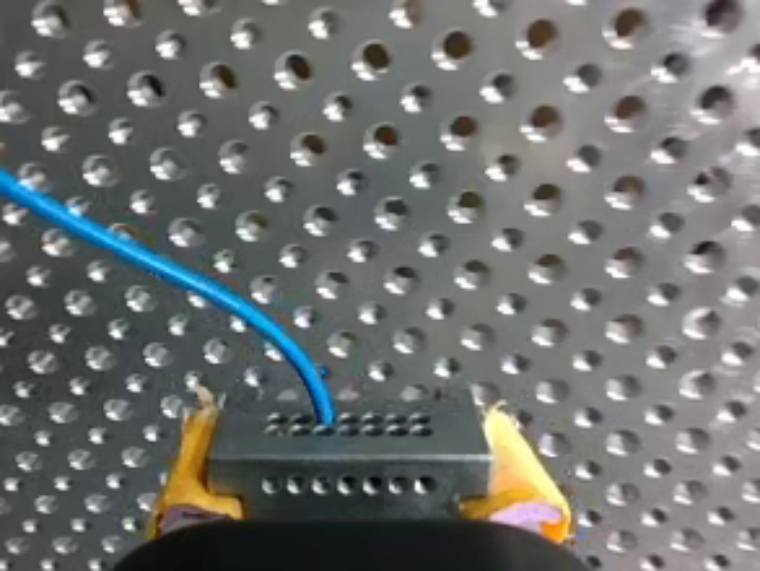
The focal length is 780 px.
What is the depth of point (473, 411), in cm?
12.2
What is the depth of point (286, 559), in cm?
8.3
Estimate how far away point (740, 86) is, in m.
0.187
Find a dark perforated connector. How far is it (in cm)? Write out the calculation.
Position in the image: (348, 460)
Edge pixels: (210, 464), (488, 451)
Size in pixels = √((488 − 210)² + (464 − 451)²) = 278 px
True size ≈ 4.0 cm
Distance from the camera = focal length × true size / size in pixels = 780 × 4.0 / 278 = 11.2 cm
